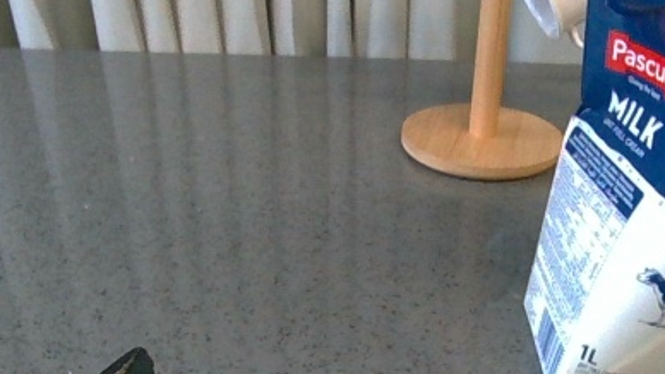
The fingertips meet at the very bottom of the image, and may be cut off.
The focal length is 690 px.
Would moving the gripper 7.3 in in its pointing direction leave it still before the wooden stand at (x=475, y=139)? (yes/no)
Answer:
yes
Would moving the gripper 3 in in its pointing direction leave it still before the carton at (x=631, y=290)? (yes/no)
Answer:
yes
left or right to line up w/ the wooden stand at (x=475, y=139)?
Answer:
Easy: right.
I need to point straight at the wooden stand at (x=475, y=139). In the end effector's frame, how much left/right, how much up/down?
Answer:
It's 2.8 in to the right and 5.6 in down.
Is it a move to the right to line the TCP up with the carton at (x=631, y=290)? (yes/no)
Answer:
yes
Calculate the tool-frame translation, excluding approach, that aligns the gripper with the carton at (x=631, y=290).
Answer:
In the gripper's frame, pointing the fingers straight at the carton at (x=631, y=290) calls for a shift of 3.6 in to the right and 3.4 in down.
